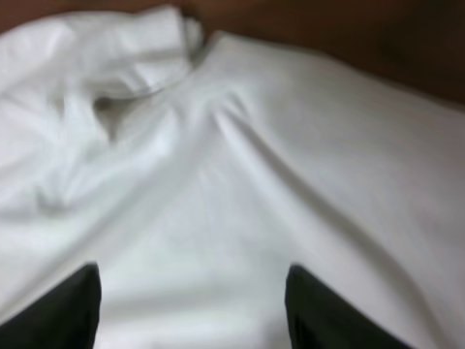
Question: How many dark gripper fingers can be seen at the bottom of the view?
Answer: There are two dark gripper fingers.

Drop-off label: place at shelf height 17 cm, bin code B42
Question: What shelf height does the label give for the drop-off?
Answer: 17 cm

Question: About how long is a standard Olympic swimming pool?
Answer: 50 metres

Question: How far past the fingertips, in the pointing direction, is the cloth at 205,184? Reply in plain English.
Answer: Along the tool axis, the cloth at 205,184 sits beyond the tool tip by 12.9 cm.

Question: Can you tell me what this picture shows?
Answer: A rumpled white cloth lies on a dark brown surface, with two dark gripper fingers reaching in from the bottom edge.

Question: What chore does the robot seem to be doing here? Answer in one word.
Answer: Folding

